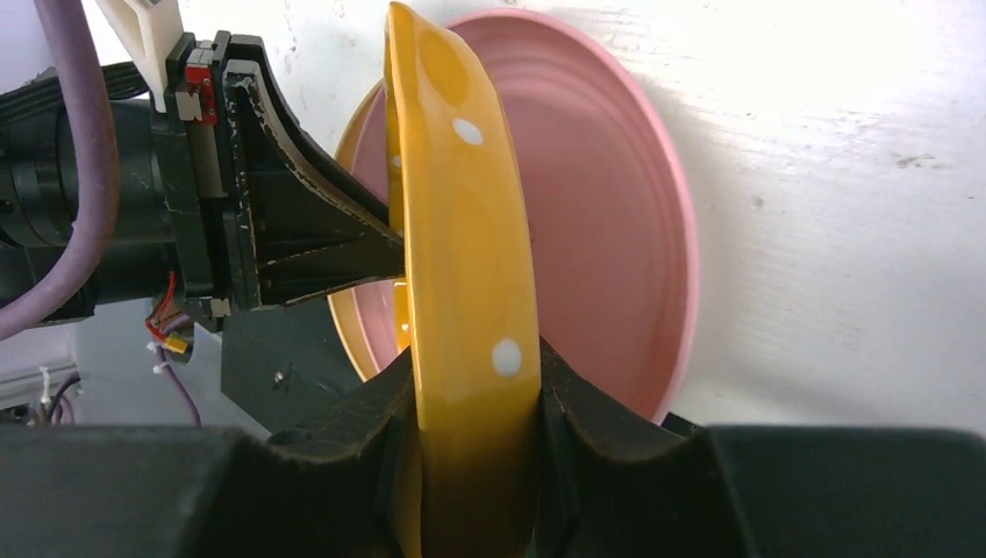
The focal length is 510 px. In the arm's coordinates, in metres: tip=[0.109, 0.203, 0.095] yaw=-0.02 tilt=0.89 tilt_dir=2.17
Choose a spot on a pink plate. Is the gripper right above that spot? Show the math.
Pink plate: at (614, 238)
Where the gripper would land: (601, 288)
Error right in the picture ≈ 0.005 m
Error up in the picture ≈ 0.022 m
Picture right, in the arm's axes = (cos(yaw), sin(yaw)) = (cos(-0.02), sin(-0.02)) = (1.000, -0.020)
Picture up, in the arm's axes = (-sin(yaw), cos(yaw)) = (0.020, 1.000)
Move = error right * picture right + error up * picture up = 0.005 * (1.000, -0.020) + 0.022 * (0.020, 1.000) = (0.005, 0.022) m
New position = tip + move = (0.109, 0.203) + (0.005, 0.022) = (0.114, 0.225) m
Length of the move = sqrt(0.005^2 + 0.022^2) = 0.023 m
Lined up (within 0.02 m)? 0.023 >= 0.02, so no
